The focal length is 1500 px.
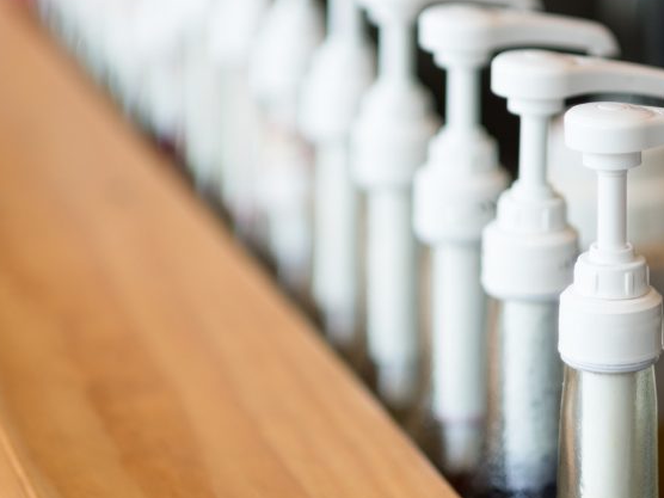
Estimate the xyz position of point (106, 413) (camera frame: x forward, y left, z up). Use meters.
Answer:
(0.59, 0.09, -0.06)

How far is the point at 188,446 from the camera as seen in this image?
0.55 m

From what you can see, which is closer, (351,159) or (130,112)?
(351,159)

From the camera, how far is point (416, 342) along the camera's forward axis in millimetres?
636

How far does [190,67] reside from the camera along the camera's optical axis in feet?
3.05

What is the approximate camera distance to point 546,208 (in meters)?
0.49

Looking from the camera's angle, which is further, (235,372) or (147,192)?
(147,192)

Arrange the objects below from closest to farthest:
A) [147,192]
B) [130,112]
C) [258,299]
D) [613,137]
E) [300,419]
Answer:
[613,137] → [300,419] → [258,299] → [147,192] → [130,112]

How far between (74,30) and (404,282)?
69cm

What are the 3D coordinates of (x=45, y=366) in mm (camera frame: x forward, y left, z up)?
(637, 121, -50)

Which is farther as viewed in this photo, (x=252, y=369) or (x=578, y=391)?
(x=252, y=369)

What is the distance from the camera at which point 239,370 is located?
62cm

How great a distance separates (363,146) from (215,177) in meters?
0.29

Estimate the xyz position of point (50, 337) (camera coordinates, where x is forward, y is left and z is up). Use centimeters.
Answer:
(67, 12, -4)

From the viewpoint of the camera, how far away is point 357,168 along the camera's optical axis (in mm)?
631

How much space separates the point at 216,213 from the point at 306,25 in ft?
0.64

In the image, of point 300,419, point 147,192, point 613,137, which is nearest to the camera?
point 613,137

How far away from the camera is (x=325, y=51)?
2.25 ft

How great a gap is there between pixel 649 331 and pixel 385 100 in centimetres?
22

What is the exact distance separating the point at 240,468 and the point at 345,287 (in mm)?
179

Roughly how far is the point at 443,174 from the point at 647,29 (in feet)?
3.72

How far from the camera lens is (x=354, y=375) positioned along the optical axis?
24.9 inches

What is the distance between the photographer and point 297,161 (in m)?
0.76
